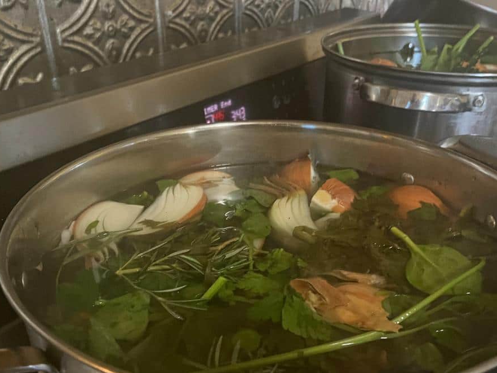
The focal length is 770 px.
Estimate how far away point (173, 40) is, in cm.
81.0
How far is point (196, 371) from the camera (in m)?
0.49
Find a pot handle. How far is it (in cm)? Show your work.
Pixel: (417, 99)
Opposite edges: (353, 88), (482, 107)
Apparent span = √((482 - 353)² + (107 - 88)²) = 130 px
Physical span ≈ 12.0 cm
Distance from the camera = focal length · physical span / apparent span = 770 · 12.0 / 130 = 71.1 cm
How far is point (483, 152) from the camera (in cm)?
63.1
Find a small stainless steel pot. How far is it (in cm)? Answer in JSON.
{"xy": [446, 91], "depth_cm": 69.1}
